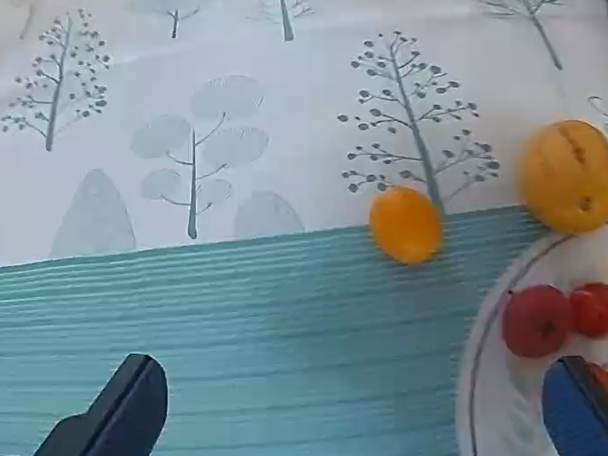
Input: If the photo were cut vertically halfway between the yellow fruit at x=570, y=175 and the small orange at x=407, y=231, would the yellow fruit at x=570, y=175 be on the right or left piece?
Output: right
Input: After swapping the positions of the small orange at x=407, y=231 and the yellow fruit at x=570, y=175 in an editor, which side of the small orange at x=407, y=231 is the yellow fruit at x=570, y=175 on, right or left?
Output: left
